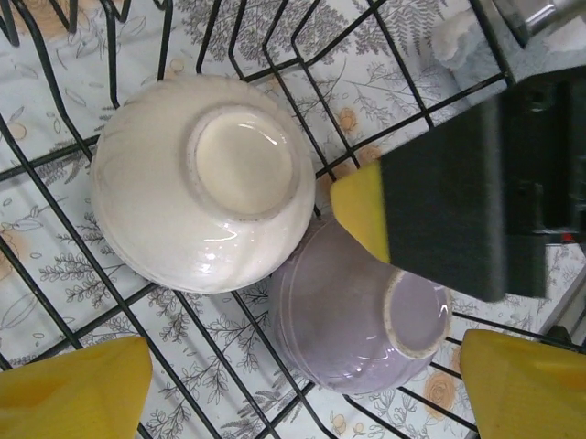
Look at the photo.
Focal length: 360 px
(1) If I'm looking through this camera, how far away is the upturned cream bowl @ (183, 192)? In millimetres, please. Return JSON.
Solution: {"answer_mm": 141}
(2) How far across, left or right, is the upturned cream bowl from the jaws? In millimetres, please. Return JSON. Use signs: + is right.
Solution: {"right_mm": -46}
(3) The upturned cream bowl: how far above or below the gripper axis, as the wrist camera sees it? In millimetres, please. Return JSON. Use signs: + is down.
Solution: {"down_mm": -20}
